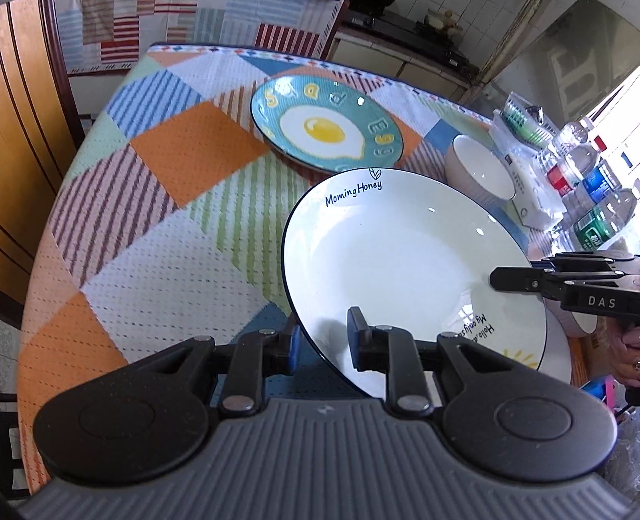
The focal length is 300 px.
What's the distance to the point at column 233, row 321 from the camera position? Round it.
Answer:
22 cm
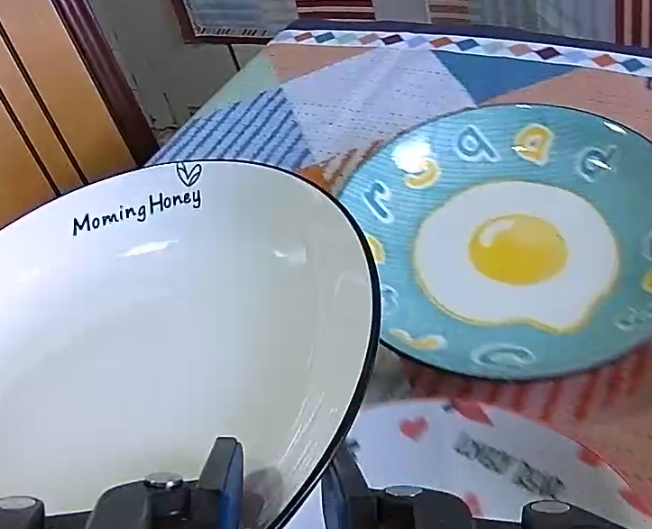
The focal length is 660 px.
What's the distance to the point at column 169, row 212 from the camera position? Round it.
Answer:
23 cm
